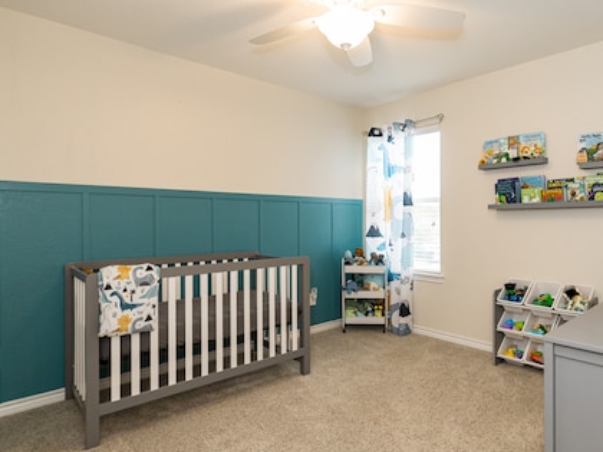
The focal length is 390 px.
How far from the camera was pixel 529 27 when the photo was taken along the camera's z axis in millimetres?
2271

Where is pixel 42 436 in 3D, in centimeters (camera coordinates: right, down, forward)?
(-130, 107, 214)

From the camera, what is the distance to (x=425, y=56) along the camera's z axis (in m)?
2.75

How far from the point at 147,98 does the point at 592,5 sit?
113 inches

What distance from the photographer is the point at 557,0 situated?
1.96 meters

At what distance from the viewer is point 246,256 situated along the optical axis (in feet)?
10.6

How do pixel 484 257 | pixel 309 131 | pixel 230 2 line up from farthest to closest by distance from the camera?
1. pixel 309 131
2. pixel 484 257
3. pixel 230 2

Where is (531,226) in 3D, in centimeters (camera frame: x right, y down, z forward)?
(178, 0, 280)

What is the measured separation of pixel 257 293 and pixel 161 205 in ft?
3.27

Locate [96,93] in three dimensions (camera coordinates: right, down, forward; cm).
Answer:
(-131, -86, 267)

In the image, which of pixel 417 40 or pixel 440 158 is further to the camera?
pixel 440 158

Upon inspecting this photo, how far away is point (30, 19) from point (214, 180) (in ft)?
4.70

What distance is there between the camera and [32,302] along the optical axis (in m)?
2.48

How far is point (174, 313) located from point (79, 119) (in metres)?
1.41

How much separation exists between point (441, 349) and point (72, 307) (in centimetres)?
268

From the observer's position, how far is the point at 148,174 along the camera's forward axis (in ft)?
9.46

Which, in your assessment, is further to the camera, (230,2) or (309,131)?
(309,131)

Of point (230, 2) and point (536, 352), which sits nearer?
point (230, 2)

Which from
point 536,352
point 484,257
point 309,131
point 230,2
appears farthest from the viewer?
point 309,131

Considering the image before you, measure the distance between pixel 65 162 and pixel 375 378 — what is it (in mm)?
2445

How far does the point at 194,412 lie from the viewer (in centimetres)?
231

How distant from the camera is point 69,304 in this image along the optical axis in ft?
8.24

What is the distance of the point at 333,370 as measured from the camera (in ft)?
9.18
